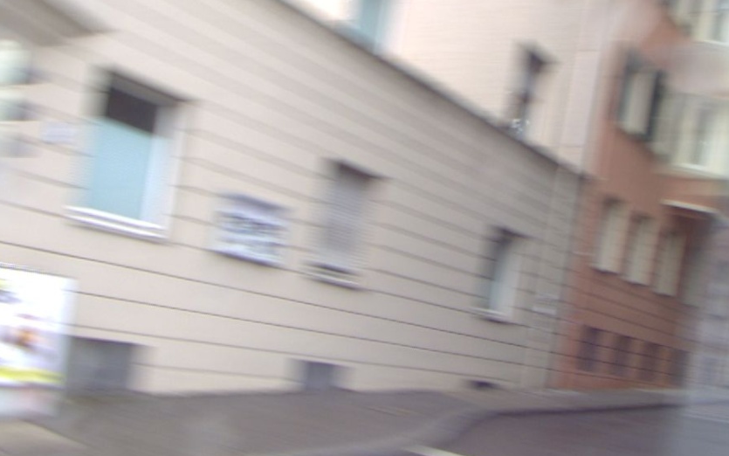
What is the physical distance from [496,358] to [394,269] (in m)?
3.65

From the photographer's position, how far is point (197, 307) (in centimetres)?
1041

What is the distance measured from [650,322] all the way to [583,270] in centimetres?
457

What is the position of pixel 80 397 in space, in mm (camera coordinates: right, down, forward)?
(-3042, 1744, 9224)

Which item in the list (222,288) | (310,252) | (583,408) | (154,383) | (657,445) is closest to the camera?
(154,383)

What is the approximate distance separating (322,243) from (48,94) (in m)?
4.47

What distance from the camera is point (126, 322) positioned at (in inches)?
380

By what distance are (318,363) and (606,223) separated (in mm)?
10179

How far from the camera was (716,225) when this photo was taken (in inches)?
900

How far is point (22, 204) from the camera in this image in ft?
28.6

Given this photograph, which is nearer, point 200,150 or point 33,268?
point 33,268

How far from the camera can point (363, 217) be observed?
12.9 metres

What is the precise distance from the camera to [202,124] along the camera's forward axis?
10325 mm

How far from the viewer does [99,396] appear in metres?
9.40

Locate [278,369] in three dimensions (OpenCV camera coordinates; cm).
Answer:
(-115, 182, 1152)

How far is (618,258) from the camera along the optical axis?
19.7 meters

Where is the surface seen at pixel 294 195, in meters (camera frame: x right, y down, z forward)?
(-0.91, -0.40, 11.57)

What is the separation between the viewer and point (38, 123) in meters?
8.80

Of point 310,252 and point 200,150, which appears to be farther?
point 310,252

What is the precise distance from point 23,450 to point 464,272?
8897mm

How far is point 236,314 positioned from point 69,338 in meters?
2.21

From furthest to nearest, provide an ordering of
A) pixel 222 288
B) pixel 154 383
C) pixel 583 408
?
pixel 583 408 > pixel 222 288 > pixel 154 383
